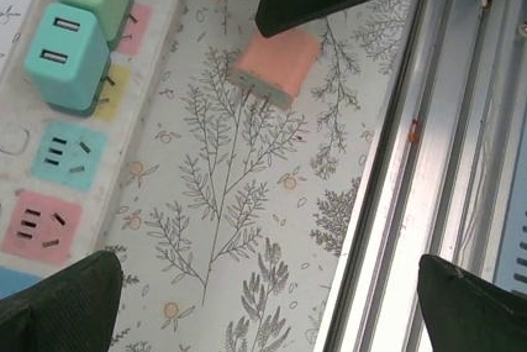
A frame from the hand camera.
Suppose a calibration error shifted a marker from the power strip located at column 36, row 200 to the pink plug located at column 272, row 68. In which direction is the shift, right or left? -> right
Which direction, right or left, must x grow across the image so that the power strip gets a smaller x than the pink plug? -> right
